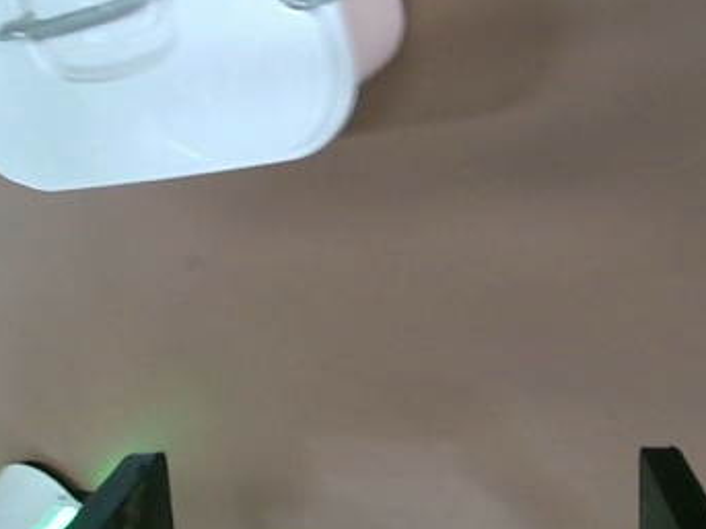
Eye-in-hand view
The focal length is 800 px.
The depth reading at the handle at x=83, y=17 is 51 centimeters.
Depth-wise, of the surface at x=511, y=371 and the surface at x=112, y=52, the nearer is the surface at x=112, y=52.
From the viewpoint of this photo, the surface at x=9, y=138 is 60 centimeters away.
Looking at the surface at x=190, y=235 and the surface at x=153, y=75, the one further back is the surface at x=190, y=235.
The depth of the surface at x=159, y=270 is 83 centimeters.
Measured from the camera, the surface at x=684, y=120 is 51 centimeters away.
